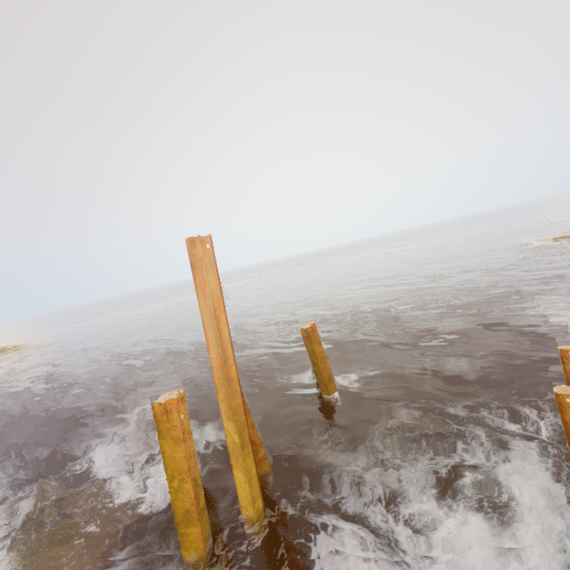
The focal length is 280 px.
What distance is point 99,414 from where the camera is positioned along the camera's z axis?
1372cm

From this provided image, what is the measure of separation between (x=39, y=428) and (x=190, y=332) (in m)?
15.5

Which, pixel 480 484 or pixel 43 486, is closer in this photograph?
pixel 480 484

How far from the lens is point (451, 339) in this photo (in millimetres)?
12977

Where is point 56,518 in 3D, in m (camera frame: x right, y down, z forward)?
(-5.60, 5.73, 6.98)

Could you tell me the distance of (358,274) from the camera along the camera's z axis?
44062 mm

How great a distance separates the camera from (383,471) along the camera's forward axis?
21.9ft

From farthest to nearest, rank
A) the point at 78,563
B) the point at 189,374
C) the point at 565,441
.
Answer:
the point at 189,374 → the point at 565,441 → the point at 78,563

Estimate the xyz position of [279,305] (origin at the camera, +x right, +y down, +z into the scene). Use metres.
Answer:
(-0.66, 2.39, 32.50)

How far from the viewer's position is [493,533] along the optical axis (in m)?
4.88

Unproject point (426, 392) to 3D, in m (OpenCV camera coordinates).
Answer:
(4.66, 3.54, 9.41)

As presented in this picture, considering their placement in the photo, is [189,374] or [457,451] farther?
[189,374]

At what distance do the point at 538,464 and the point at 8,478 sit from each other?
1584 cm

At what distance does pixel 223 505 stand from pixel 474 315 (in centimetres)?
1489

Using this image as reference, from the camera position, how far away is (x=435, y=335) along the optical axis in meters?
13.9

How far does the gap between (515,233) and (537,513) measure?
59941 mm

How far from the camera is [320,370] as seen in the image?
8539 mm

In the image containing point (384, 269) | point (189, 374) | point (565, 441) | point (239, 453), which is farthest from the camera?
point (384, 269)

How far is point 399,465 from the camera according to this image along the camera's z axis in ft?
22.1

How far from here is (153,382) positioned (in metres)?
16.5

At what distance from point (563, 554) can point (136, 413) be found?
1396cm

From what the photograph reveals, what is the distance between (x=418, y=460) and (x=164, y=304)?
7889 centimetres

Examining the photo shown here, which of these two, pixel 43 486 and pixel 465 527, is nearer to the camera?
pixel 465 527
